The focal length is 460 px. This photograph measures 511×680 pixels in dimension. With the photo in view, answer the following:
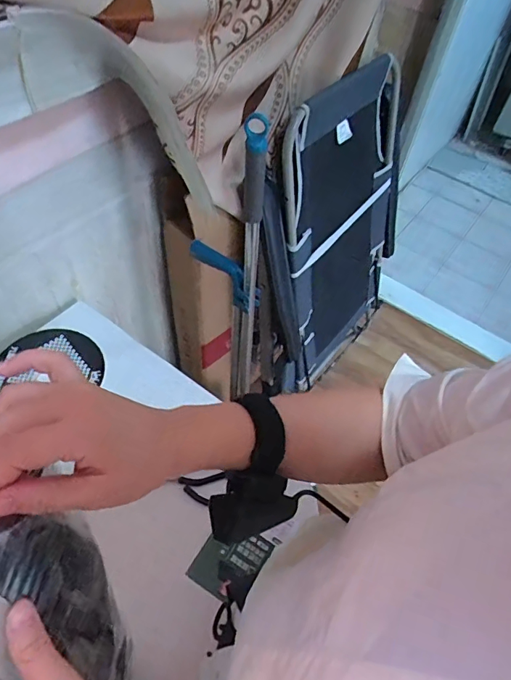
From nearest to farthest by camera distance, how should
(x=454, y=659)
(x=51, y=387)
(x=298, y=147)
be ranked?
(x=454, y=659), (x=51, y=387), (x=298, y=147)

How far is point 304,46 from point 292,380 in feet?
2.505

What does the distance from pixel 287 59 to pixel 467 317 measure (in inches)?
56.39

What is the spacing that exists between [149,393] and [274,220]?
1.338 ft

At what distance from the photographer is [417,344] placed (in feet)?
5.929

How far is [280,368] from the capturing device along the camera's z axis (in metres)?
1.287

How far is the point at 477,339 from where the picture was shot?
72.11 inches

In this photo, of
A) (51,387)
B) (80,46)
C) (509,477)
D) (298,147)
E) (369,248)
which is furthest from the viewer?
(369,248)

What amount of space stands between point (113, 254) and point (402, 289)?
1.376 metres

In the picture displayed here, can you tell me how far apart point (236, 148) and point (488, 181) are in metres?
2.095

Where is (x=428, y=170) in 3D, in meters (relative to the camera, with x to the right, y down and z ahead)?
(0.935, -0.916, 2.482)

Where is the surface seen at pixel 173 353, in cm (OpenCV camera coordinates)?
(-20.9, 3.4, 116.7)

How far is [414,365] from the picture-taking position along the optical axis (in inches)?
16.60

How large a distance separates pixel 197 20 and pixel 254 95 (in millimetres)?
133

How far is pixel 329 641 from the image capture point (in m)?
0.238

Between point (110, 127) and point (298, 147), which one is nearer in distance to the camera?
point (110, 127)

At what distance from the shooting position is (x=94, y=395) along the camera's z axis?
0.953ft

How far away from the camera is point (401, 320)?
1.825 meters

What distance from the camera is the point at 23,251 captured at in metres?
0.717

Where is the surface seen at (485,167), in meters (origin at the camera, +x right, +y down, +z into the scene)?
(1.254, -0.942, 2.500)

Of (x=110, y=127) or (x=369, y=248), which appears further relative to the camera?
(x=369, y=248)

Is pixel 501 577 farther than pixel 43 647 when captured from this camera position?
No

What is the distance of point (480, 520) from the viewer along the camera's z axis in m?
0.224
